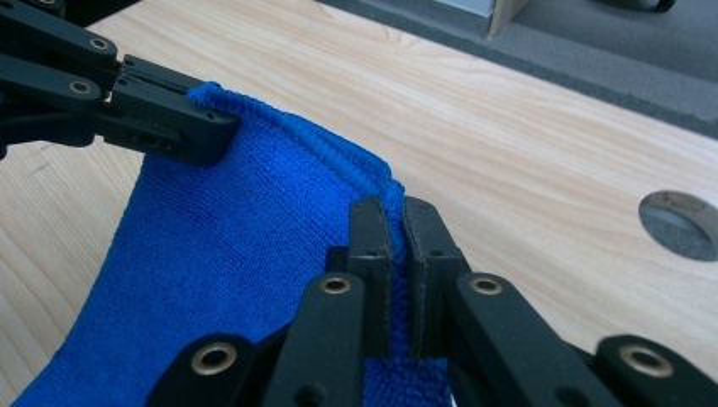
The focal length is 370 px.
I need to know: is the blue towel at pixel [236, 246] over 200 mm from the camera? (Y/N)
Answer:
N
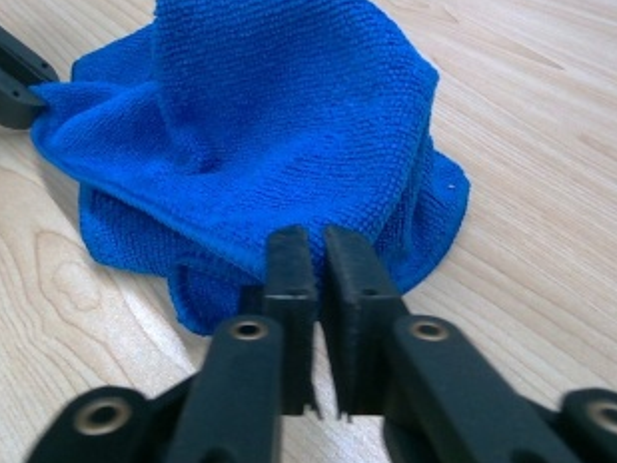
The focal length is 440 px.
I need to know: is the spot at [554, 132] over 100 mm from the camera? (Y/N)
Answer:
Y
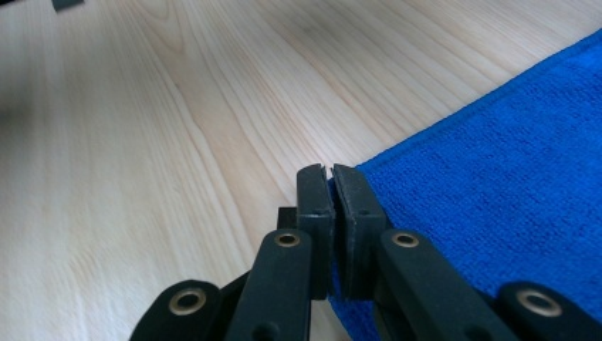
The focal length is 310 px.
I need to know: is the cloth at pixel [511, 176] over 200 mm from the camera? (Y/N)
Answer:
N
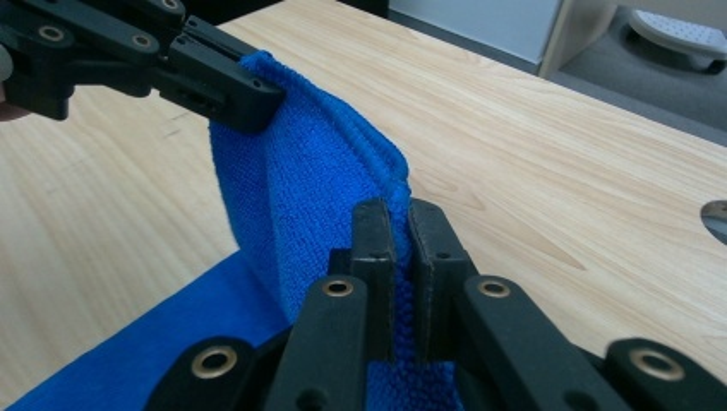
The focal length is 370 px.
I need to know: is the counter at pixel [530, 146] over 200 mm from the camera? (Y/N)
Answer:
Y
